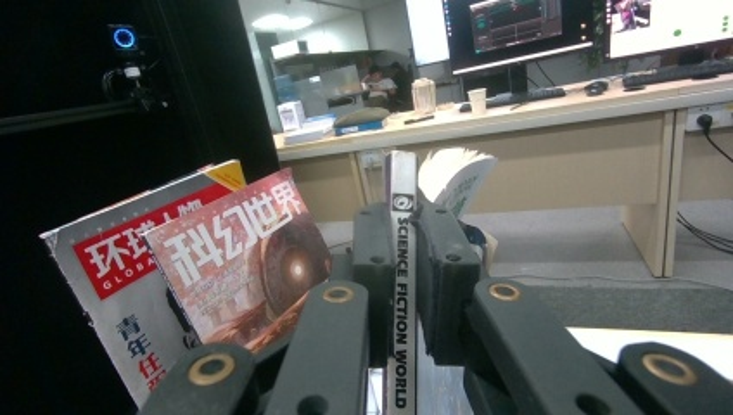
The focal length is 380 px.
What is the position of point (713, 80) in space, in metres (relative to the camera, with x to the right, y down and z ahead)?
(1.153, -0.426, 1.245)

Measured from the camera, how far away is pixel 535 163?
1471 millimetres

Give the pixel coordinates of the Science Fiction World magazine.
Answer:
[401, 260]

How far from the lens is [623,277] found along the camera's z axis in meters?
1.556

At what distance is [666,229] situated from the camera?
55.94 inches

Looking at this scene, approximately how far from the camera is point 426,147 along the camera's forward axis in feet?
5.216

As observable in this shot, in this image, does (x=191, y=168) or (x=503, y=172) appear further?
(x=503, y=172)

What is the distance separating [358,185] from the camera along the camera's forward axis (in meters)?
1.762

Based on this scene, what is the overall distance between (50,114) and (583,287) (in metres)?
1.919

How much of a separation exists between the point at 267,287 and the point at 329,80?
203.18 inches

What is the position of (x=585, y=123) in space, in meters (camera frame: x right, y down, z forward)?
(0.794, -0.308, 1.356)

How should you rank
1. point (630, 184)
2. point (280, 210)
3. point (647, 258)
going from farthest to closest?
1. point (647, 258)
2. point (630, 184)
3. point (280, 210)

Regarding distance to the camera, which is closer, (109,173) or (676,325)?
(109,173)

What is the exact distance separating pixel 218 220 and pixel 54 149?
1.022 metres

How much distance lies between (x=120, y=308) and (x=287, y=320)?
0.144m

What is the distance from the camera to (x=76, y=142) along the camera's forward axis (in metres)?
1.078

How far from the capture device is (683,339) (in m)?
0.409

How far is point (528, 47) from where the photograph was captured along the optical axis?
1690 millimetres
